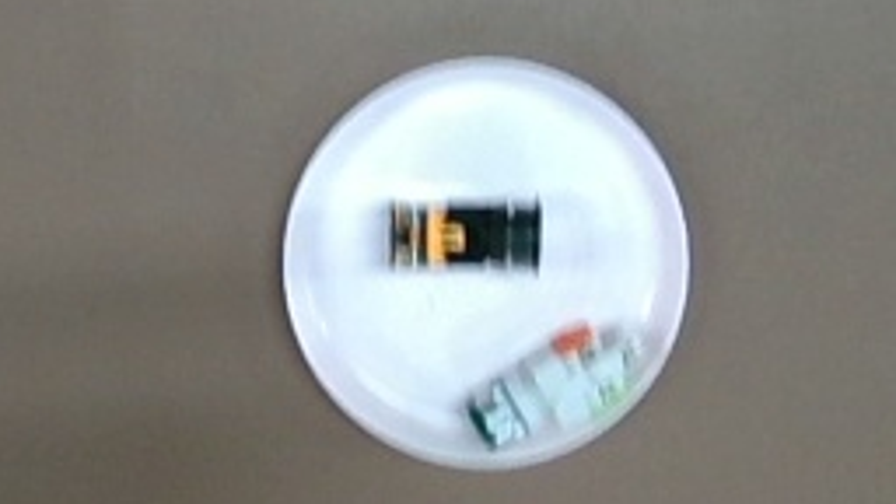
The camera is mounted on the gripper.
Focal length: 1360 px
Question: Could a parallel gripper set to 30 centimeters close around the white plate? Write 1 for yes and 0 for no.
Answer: 1

